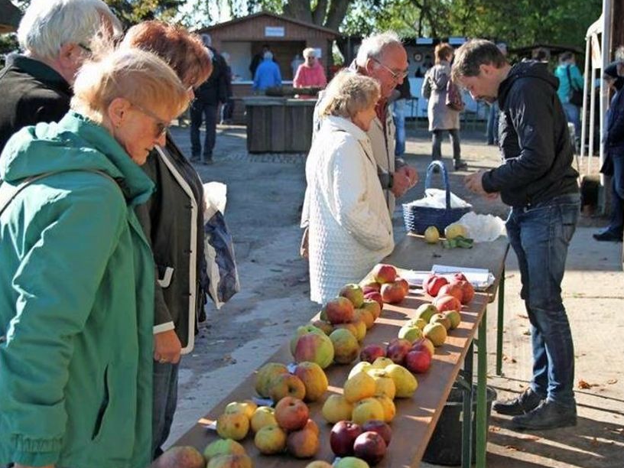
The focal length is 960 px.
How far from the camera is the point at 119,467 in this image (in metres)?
2.34

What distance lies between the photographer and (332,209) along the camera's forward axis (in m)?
4.56

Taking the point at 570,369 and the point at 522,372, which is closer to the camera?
the point at 570,369

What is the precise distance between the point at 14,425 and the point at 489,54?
3.29 m

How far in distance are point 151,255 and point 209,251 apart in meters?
1.13

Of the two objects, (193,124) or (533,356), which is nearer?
(533,356)

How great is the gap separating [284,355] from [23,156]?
121 cm

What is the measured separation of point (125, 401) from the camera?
7.71 feet

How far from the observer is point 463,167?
1647cm

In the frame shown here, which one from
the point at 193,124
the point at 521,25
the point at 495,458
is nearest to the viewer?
the point at 495,458

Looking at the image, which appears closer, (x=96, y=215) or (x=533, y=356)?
(x=96, y=215)

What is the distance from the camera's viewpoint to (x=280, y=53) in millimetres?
29583

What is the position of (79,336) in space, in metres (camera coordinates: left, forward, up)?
(0.54, 2.25, -0.24)

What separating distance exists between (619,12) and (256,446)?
11130mm

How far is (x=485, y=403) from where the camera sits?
446 cm

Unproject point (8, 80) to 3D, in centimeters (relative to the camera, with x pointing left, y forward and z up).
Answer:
(98, 312, 50)

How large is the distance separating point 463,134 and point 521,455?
21117 mm

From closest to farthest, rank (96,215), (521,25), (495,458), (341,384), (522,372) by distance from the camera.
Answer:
(96,215), (341,384), (495,458), (522,372), (521,25)

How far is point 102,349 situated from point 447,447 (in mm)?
2698

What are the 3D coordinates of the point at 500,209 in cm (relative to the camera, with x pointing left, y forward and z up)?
(-239, 1212, 30)

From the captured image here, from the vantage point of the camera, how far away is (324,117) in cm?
464

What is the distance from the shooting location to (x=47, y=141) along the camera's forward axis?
2.24 meters

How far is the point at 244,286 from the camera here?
8573 millimetres
